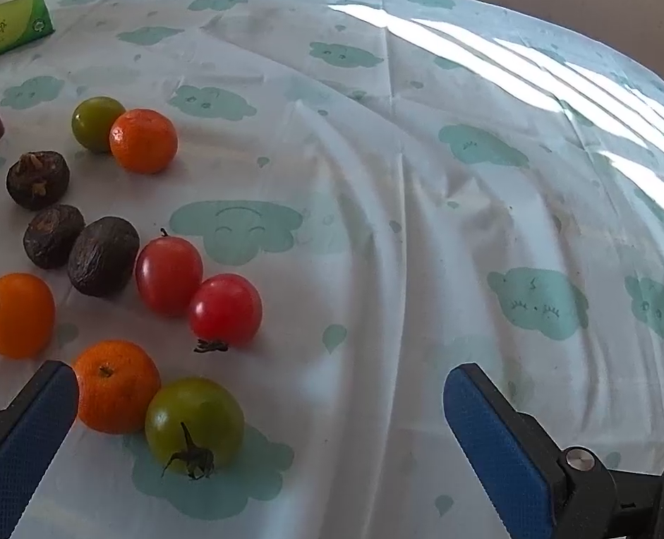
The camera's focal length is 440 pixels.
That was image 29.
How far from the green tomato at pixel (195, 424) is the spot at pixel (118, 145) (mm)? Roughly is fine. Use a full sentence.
The straight-line distance between the spot at pixel (118, 145) and the green tomato at pixel (195, 424) is 166 millimetres.

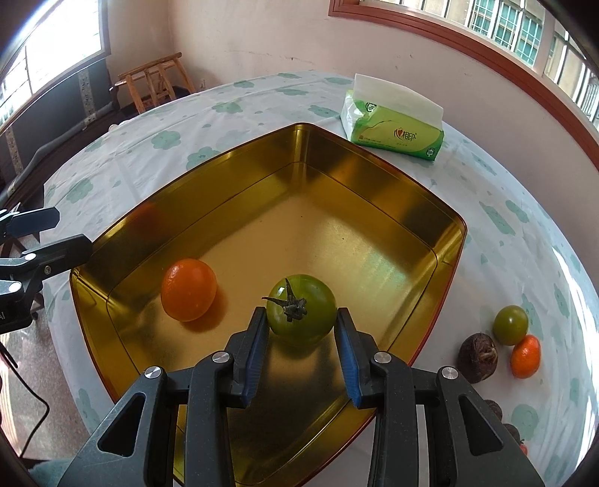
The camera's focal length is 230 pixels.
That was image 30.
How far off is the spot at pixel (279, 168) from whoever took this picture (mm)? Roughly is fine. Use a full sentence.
From where the picture was taken, the spot at pixel (279, 168) is about 216 millimetres away.

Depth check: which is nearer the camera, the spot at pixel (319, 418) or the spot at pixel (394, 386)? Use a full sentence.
Of the spot at pixel (319, 418) and the spot at pixel (394, 386), the camera is closer to the spot at pixel (394, 386).

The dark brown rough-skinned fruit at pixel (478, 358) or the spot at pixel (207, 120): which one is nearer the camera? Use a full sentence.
Between the dark brown rough-skinned fruit at pixel (478, 358) and the spot at pixel (207, 120), the one that comes first in depth is the dark brown rough-skinned fruit at pixel (478, 358).

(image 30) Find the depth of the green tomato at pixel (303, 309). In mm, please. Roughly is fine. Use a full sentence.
The depth at the green tomato at pixel (303, 309) is 103 millimetres.

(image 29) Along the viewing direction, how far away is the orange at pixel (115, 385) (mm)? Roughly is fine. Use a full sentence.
The orange at pixel (115, 385) lies at roughly 140 millimetres from the camera.

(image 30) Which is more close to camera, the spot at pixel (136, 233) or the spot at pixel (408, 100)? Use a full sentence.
Comparing how far the spot at pixel (136, 233) and the spot at pixel (408, 100) are from the camera, the nearer is the spot at pixel (136, 233).

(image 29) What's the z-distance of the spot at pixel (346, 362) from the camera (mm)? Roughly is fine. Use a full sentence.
Seen from the camera, the spot at pixel (346, 362) lies at a depth of 188 millimetres.

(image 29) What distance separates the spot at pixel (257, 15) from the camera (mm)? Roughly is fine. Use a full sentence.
The camera is separated from the spot at pixel (257, 15) by 386 millimetres.

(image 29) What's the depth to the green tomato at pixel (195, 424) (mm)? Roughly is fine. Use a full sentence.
The green tomato at pixel (195, 424) is at a depth of 133 millimetres.

